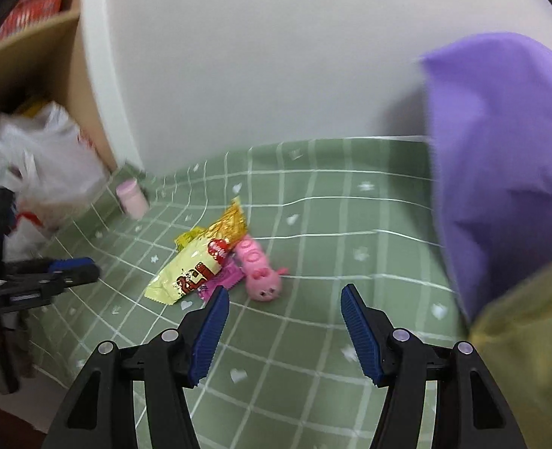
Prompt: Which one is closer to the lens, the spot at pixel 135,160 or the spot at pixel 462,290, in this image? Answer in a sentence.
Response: From the camera's viewpoint, the closer of the spot at pixel 135,160 and the spot at pixel 462,290 is the spot at pixel 462,290.

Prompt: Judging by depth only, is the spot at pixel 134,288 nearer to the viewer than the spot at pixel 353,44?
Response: No

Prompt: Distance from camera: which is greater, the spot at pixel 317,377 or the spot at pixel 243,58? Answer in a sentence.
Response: Measured from the camera, the farther of the spot at pixel 317,377 and the spot at pixel 243,58 is the spot at pixel 243,58.

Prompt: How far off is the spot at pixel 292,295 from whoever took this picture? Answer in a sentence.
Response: From where the picture was taken, the spot at pixel 292,295 is about 24 cm away.

